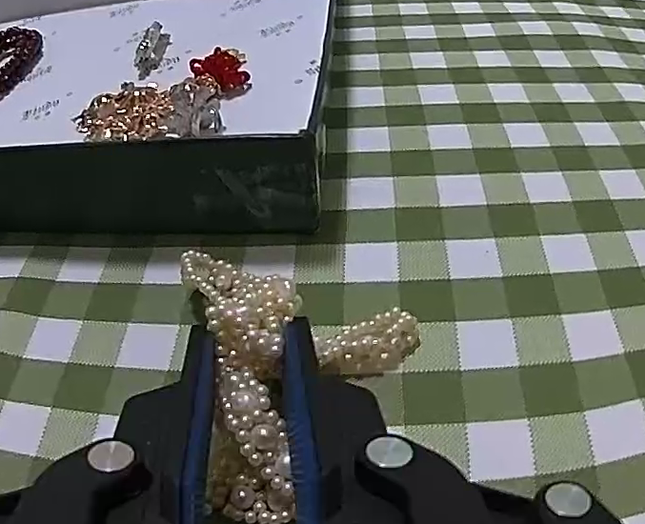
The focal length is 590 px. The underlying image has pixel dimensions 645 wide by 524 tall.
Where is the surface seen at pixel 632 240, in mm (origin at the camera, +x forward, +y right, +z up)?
(158, 94, 4)

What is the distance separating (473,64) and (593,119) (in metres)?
0.059

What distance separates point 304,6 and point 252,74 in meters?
0.073

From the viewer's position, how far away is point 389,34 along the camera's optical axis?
0.256 meters

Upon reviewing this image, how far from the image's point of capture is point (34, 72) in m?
0.263

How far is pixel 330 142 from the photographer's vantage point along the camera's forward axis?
0.201 metres

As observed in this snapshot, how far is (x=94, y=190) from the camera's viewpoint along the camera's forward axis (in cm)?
16.1

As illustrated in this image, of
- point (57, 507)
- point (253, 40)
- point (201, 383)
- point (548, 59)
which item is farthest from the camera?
point (253, 40)

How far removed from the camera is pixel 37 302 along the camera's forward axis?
0.158 meters

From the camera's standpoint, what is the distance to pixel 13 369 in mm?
141

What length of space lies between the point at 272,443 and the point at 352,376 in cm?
3.3

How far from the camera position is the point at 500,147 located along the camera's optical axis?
0.632 ft

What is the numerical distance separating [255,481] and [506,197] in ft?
0.376

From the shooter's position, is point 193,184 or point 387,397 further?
point 193,184

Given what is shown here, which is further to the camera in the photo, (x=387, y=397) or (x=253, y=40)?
(x=253, y=40)

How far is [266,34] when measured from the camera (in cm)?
26.2

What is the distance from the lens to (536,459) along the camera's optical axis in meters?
0.118

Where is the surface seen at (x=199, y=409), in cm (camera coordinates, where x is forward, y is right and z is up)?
(8.8, -1.9, -2.3)

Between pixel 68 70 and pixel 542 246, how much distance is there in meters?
0.231

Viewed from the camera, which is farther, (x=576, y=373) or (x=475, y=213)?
(x=475, y=213)

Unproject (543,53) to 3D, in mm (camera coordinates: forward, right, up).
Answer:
(237, 102, 90)

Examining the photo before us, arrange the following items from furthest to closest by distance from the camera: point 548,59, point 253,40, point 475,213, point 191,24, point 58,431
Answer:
point 191,24
point 253,40
point 548,59
point 475,213
point 58,431

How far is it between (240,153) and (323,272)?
3.9 cm
